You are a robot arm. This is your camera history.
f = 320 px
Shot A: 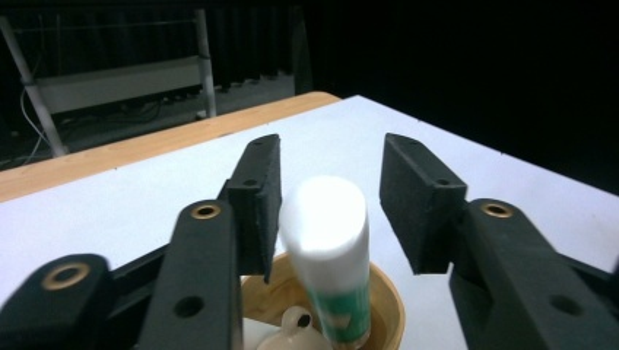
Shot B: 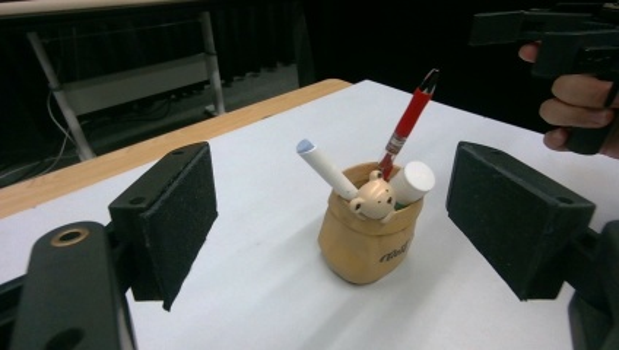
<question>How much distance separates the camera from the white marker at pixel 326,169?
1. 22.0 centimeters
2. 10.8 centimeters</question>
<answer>1</answer>
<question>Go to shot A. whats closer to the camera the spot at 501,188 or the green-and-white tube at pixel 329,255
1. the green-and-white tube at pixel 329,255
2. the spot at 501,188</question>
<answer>1</answer>
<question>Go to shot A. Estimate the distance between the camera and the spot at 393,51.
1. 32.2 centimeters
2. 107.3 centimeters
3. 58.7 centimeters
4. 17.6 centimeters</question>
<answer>2</answer>
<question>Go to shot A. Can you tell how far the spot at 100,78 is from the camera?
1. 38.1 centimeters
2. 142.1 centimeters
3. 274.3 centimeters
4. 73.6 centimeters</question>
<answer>2</answer>
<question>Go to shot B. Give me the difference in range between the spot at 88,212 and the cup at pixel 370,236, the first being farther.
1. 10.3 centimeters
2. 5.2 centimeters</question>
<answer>1</answer>
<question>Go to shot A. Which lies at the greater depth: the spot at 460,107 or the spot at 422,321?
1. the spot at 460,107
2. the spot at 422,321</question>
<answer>1</answer>
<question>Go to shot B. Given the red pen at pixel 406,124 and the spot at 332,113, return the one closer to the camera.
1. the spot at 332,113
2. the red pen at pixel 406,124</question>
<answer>2</answer>
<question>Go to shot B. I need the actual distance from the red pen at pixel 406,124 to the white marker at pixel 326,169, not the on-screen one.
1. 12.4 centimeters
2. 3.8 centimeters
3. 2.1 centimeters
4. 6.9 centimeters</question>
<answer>4</answer>
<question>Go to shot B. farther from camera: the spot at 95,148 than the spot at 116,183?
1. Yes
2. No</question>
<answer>1</answer>
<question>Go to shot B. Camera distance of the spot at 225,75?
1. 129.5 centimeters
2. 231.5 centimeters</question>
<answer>2</answer>
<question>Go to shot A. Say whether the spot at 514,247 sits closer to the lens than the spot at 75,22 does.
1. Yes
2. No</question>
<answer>1</answer>
